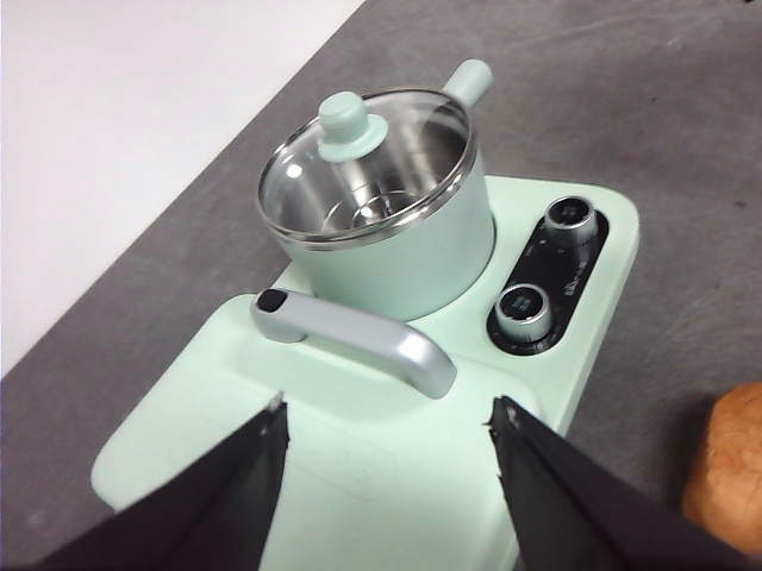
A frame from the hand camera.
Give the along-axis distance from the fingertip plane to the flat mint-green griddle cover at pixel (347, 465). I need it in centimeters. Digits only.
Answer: 13.4
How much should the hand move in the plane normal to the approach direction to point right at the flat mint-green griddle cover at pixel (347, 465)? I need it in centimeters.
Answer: 2.4 to the left and 12.2 down
